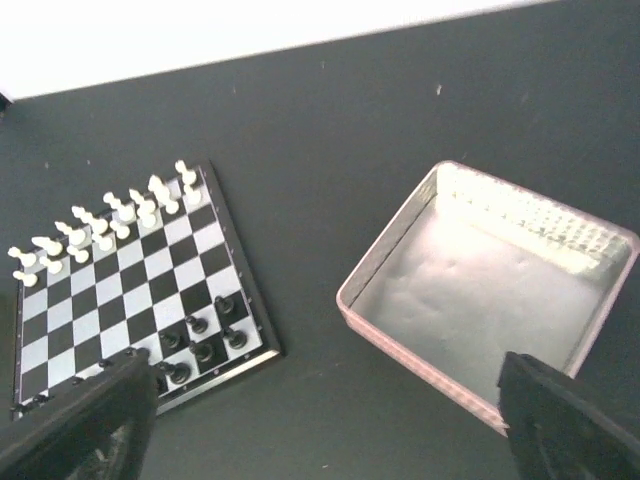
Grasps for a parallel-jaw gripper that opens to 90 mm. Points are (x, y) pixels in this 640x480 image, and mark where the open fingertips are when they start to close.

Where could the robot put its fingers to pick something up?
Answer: [[133, 211], [155, 206]]

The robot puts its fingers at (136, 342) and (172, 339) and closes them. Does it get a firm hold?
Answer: No

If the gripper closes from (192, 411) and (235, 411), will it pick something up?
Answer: No

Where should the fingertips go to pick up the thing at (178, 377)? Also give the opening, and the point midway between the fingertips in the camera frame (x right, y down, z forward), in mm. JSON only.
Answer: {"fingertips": [[163, 372], [196, 374]], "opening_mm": 35, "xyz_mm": [-124, 121, 356]}

